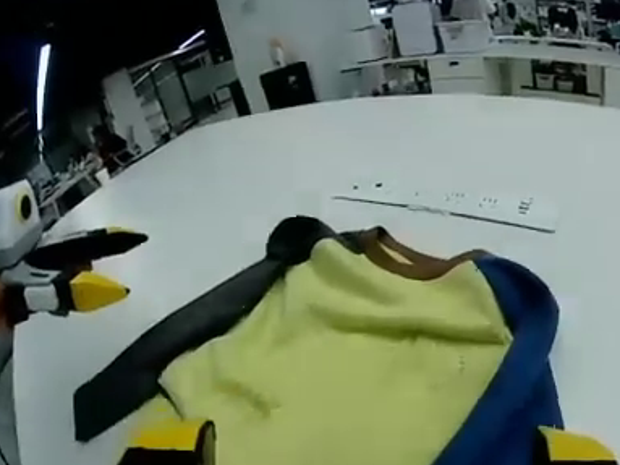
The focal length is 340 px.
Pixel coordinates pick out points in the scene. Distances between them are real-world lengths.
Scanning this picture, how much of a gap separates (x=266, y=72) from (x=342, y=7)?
0.89m

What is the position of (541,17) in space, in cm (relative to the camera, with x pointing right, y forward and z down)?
(312.3, 339.0, -330.8)

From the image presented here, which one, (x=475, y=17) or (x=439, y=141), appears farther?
(x=475, y=17)

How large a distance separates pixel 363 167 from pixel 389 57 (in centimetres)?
208.8

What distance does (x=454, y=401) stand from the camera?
17.6 cm

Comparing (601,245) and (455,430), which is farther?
(601,245)

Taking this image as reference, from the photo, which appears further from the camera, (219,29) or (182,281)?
(219,29)

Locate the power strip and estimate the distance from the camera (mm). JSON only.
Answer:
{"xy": [447, 201], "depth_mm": 377}

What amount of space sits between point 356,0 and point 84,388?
3291 mm

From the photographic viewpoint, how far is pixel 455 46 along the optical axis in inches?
70.79

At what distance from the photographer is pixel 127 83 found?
4888mm

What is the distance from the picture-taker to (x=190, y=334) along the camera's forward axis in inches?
11.81

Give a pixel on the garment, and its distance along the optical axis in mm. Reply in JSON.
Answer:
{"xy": [348, 373], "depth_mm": 222}

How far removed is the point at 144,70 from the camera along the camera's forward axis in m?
5.00

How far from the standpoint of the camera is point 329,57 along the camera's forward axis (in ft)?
8.33

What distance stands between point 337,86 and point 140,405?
109.02 inches

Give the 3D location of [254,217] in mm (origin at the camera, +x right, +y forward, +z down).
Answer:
(-81, 502, -22)

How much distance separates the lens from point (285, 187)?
566 mm

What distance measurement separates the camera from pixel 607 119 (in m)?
0.49
